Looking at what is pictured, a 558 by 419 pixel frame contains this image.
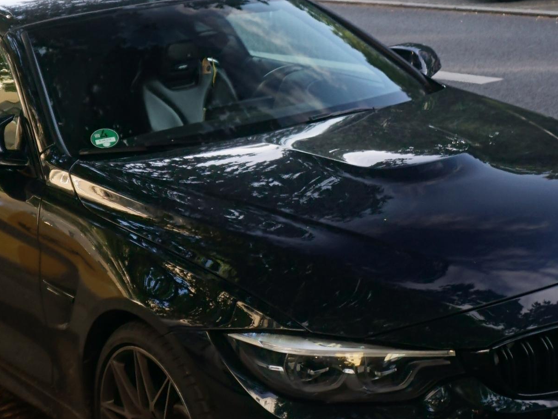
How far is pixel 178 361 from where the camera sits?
3.35 m

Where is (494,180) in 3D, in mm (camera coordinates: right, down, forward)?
(613, -83, 3793)

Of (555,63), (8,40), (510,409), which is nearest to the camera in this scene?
(510,409)

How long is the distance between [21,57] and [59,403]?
1.18 m

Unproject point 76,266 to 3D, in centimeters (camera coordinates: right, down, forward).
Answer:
(-59, 16, 383)

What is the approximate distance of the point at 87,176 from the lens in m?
4.00

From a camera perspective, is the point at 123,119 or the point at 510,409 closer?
the point at 510,409

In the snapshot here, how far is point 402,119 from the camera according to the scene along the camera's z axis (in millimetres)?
4457

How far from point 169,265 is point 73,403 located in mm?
727

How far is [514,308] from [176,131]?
1.52 m

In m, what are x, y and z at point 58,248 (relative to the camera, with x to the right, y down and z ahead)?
(-0.66, 0.11, 3.93)

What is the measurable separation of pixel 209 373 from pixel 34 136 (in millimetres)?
1299

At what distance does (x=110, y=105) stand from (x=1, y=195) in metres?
0.46

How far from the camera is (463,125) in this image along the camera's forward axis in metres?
4.35

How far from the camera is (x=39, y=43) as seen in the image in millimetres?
4490

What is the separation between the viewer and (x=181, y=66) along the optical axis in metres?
4.53

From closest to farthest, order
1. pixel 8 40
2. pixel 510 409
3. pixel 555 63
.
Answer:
pixel 510 409 < pixel 8 40 < pixel 555 63

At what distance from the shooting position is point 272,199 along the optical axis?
3712 millimetres

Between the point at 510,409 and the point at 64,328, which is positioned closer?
the point at 510,409

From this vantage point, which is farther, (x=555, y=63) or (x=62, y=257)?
(x=555, y=63)

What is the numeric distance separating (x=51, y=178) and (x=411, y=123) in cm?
119

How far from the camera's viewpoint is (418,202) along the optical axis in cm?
362

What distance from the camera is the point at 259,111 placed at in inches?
177
